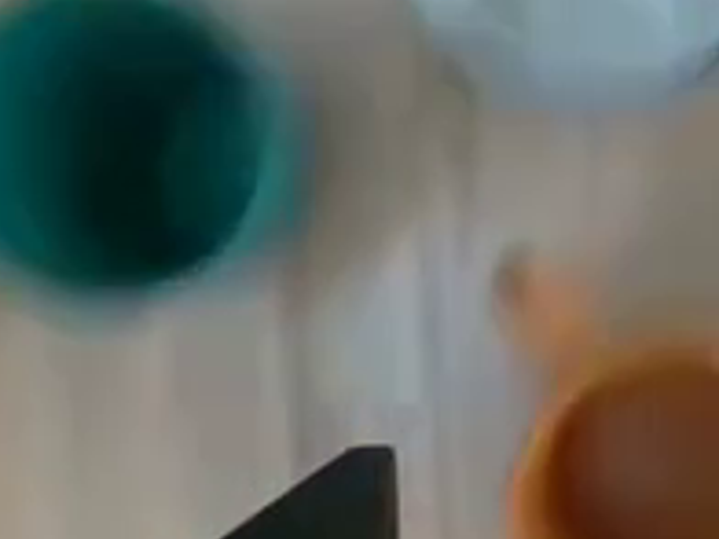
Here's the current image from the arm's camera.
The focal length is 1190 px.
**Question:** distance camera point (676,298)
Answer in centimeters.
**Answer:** Around 35.3 centimeters

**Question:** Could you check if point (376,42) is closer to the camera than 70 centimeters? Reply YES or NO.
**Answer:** YES

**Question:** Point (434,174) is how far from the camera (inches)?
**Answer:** Around 14.5 inches

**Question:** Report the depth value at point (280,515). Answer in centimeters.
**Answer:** Around 9.0 centimeters

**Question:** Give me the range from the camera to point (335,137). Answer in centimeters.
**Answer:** Around 37.4 centimeters

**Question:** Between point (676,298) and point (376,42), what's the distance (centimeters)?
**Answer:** Around 12.1 centimeters

